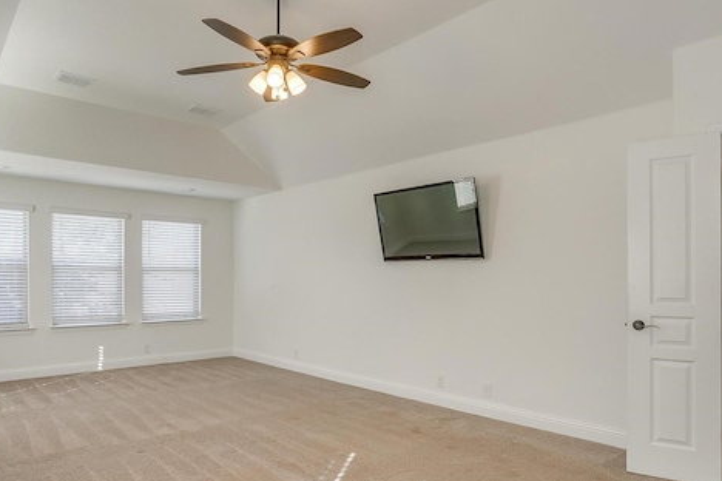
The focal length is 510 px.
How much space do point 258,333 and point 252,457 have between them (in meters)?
4.16

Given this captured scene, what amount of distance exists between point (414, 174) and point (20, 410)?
15.2ft

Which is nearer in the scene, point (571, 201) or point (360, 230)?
point (571, 201)

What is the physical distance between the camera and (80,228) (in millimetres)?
6645

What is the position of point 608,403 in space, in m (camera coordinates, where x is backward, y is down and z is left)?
(-4.03, 1.28, -1.93)

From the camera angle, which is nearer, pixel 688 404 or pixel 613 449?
pixel 688 404

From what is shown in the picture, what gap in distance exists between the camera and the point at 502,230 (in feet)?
15.7

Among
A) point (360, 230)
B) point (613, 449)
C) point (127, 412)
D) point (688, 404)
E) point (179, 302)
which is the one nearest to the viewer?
point (688, 404)

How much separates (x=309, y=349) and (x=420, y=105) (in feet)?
11.7

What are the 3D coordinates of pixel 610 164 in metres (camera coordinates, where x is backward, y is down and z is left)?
(-4.15, -0.59, -1.94)

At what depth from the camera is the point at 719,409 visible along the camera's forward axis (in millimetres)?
3199

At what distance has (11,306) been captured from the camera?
6.00m

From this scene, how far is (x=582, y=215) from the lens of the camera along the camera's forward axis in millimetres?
4279

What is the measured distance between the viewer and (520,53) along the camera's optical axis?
3.90m

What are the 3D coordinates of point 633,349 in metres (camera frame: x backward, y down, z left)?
(-3.51, 0.74, -1.83)

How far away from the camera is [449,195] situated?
16.6 feet

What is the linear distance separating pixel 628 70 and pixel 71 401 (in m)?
5.82

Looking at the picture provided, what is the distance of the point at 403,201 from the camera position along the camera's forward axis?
5.48 metres

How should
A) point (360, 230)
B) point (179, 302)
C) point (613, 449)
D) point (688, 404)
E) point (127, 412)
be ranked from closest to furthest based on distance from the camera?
point (688, 404) < point (613, 449) < point (127, 412) < point (360, 230) < point (179, 302)

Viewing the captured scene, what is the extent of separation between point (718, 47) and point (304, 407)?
430 cm

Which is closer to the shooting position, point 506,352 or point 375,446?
point 375,446

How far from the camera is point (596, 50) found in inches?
145

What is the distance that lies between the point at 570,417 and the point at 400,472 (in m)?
1.71
